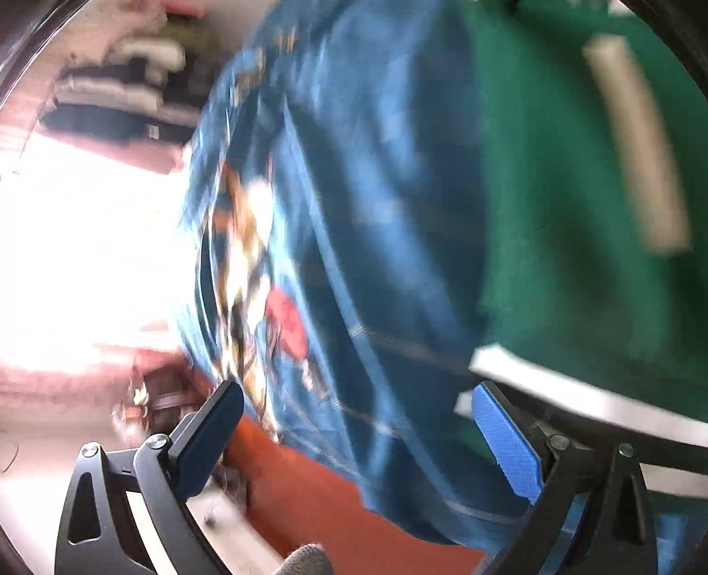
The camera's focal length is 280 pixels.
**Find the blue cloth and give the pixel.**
(376, 174)

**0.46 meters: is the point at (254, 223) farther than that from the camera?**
No

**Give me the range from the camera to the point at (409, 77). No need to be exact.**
0.16 meters

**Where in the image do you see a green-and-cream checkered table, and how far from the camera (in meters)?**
Not visible

